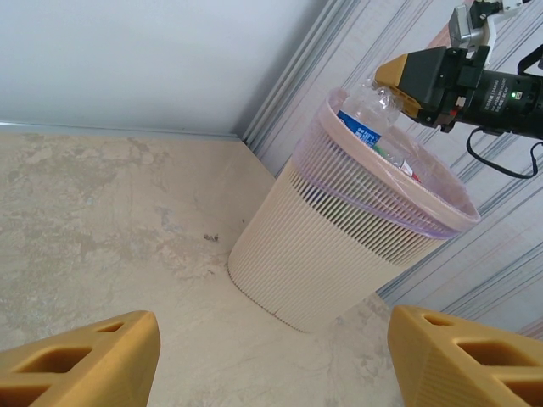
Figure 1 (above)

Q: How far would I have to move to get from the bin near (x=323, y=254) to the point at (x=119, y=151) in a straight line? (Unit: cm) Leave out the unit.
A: 41
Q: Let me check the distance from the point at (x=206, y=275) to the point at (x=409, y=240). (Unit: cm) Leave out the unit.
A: 29
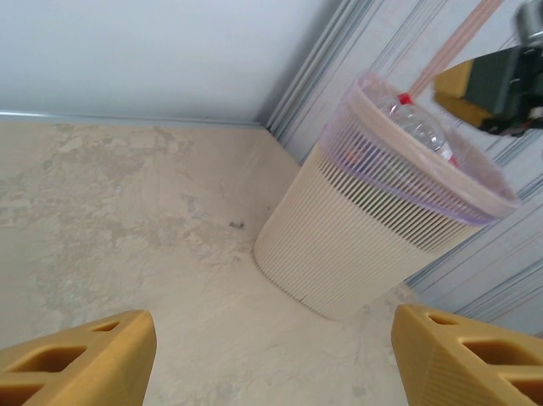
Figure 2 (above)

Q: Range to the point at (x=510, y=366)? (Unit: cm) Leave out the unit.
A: 6
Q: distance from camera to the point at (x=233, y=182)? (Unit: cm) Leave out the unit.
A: 65
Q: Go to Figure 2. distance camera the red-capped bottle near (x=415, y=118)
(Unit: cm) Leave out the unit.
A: 37
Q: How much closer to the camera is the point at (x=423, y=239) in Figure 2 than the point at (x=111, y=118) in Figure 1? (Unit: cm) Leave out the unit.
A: 31
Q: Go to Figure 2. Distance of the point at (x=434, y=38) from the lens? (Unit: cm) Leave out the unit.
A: 68
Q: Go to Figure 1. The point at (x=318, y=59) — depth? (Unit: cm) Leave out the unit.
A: 83
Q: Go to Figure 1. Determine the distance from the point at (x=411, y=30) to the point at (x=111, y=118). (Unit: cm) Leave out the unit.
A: 67
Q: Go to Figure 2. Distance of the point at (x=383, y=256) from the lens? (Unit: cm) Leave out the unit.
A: 43
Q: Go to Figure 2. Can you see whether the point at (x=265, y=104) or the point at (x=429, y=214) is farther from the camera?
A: point at (x=265, y=104)
